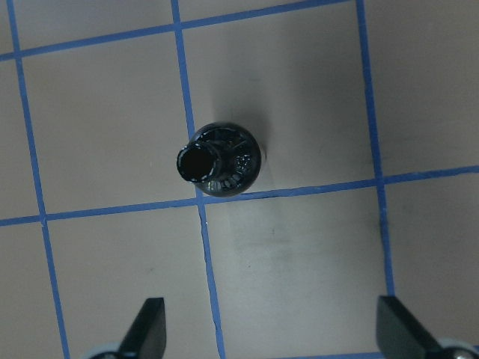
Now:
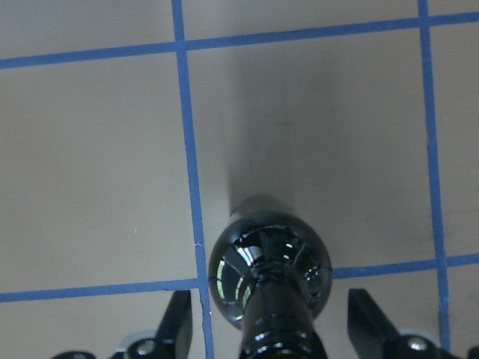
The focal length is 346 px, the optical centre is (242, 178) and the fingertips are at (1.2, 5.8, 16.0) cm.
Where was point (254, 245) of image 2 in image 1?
[210, 139]
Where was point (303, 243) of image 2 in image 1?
[243, 141]
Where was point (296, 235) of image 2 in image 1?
[240, 136]
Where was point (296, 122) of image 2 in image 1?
[264, 78]
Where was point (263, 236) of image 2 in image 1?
[217, 133]
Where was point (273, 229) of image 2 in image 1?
[225, 130]
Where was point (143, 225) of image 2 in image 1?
[156, 160]
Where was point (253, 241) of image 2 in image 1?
[210, 137]
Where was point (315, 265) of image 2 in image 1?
[248, 154]
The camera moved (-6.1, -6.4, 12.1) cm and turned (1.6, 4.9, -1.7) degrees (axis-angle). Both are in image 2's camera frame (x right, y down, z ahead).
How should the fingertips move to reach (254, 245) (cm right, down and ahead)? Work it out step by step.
Match in image 1: (210, 139)
Lens distortion: small
Without the rotation = (210, 139) rotated by (-1.6, -4.9, 1.7) degrees = (181, 147)
Parallax in y = 147 - 245 = -98 px
Pixels from centre = 147 - 178 = -31 px
Depth = (focal length * move down - pixels from centre * move ahead) / parallax = (346 * (-6.4) - (-31) * 12.1) / (-98) = (-2214.4 - (-375.1)) / (-98) = -1839.3 / (-98) = 18.8 cm
Right of the camera = (x - centre x) * depth / focal length = (254 - 242) * 18.8 / 346 = 0.7 cm
Down from the camera = (y - centre y) * depth / focal length = (245 - 178) * 18.8 / 346 = 3.6 cm
Offset = (right, down, depth) - fingertips = (0.7, 3.6, 18.8) - (1.2, 5.8, 16.0) = (-0.5, -2.2, 2.8) cm
If I closed now, would that point be between the fingertips? no
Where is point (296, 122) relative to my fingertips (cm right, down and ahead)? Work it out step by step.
Match in image 1: (264, 78)
Lens distortion: small
Without the rotation = (264, 78) rotated by (-1.6, -4.9, 1.7) degrees = (237, 89)
Parallax in x = 237 - 296 = -59 px
Pixels from centre = 237 - 242 = -5 px
Depth = (focal length * move right - pixels from centre * move ahead) / parallax = (346 * (-6.1) - (-5) * 12.1) / (-59) = (-2110.6 - (-60.5)) / (-59) = -2050.1 / (-59) = 34.7 cm
Right of the camera = (x - centre x) * depth / focal length = (296 - 242) * 34.7 / 346 = 5.4 cm
Down from the camera = (y - centre y) * depth / focal length = (122 - 178) * 34.7 / 346 = -5.6 cm
Offset = (right, down, depth) - fingertips = (5.4, -5.6, 34.7) - (1.2, 5.8, 16.0) = (4.2, -11.4, 18.7) cm
If I closed now, would that point be between the fingertips? no
